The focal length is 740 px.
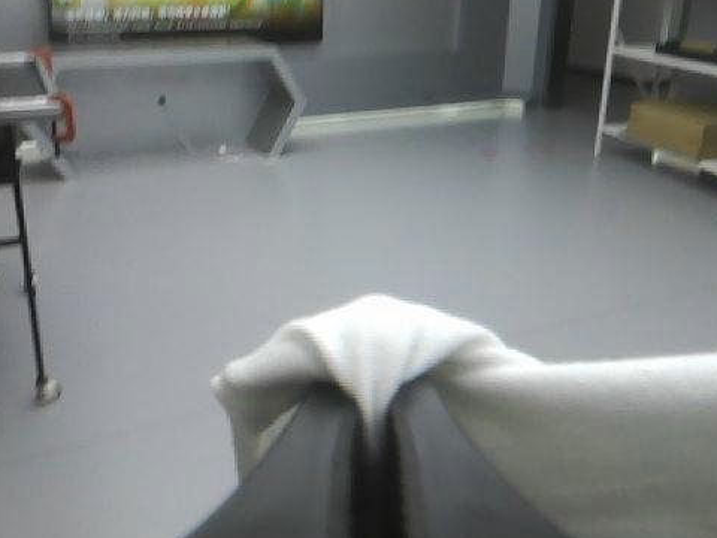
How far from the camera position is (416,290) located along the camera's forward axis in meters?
3.090

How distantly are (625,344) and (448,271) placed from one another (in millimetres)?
840

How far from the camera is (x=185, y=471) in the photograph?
204.0 cm

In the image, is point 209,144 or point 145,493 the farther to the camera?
point 209,144

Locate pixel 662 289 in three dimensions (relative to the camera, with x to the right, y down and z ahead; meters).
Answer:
(1.287, 0.083, 3.141)

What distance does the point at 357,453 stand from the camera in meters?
0.095

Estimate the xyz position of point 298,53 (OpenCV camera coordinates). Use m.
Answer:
(-0.435, -1.551, 5.207)

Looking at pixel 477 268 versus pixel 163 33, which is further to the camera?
pixel 163 33

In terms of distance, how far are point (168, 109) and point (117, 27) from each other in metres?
0.639

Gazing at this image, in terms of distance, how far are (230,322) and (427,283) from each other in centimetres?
85.4

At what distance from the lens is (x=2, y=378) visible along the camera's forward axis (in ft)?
8.173

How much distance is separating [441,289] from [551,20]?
368.2 centimetres

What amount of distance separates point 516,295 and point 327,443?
9.977 ft

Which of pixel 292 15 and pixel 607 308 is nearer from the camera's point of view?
pixel 607 308

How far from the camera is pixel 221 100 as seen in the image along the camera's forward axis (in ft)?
16.952

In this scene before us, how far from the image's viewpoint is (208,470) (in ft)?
6.714

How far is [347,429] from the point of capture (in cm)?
9.3

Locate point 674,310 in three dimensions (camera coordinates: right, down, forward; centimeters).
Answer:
(126.2, 16.2, 297.3)

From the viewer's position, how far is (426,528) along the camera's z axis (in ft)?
0.237

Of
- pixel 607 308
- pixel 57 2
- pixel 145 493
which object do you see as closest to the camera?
pixel 145 493

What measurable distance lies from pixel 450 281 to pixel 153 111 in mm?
2799

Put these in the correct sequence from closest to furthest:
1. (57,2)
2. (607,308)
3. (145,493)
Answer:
(145,493), (607,308), (57,2)

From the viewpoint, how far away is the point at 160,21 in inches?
185.89
